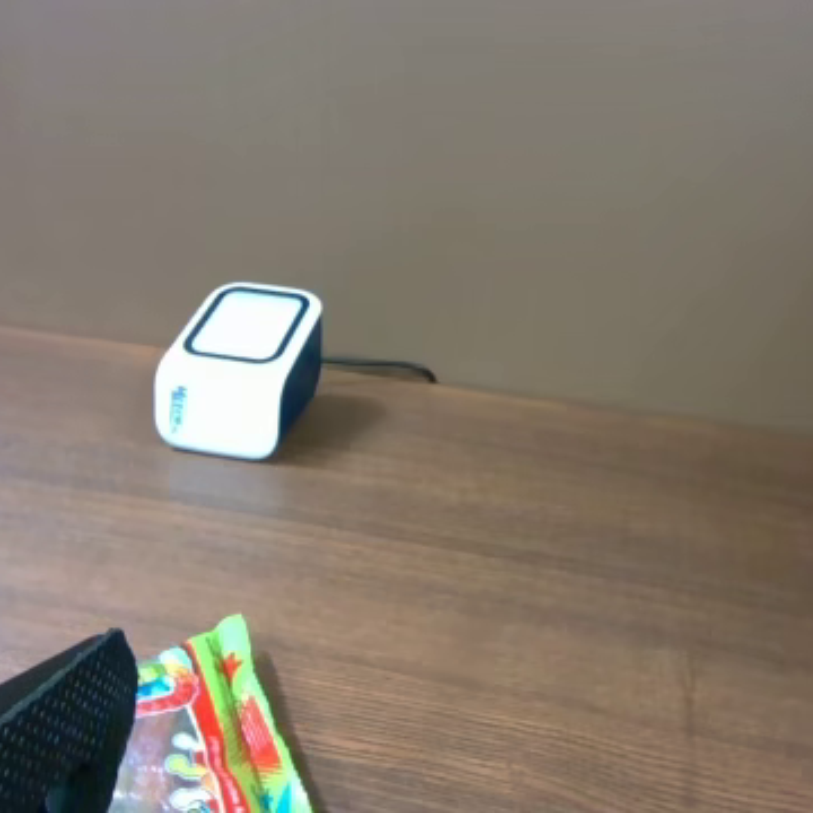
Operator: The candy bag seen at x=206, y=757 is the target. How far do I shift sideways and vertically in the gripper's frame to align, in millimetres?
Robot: left 100, down 150
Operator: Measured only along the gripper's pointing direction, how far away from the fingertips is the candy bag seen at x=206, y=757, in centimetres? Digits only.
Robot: 11.0
